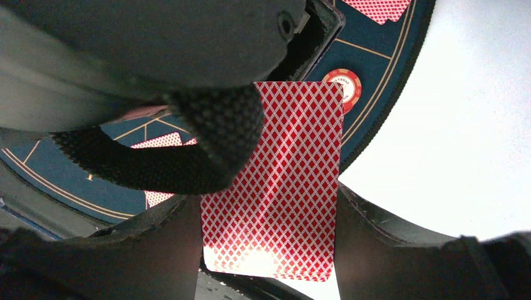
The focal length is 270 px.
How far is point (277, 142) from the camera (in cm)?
11.5
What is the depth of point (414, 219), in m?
0.285
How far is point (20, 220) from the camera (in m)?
0.342
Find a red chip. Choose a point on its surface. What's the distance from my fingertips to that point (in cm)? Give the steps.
Where the fingertips would meet: pixel (266, 182), depth ≈ 14.9 cm
Red chip: pixel (350, 87), depth ≈ 26.4 cm
Forward = object depth - fingertip depth = 26.4 - 14.9 = 11.5 cm
Right of the fingertips ≈ 8.2 cm
Down from the fingertips ≈ -8.0 cm
Straight-line distance = √(forward² + right² + down²) = √(11.5² + 8.2² + (-8.0)²) = 16.2 cm
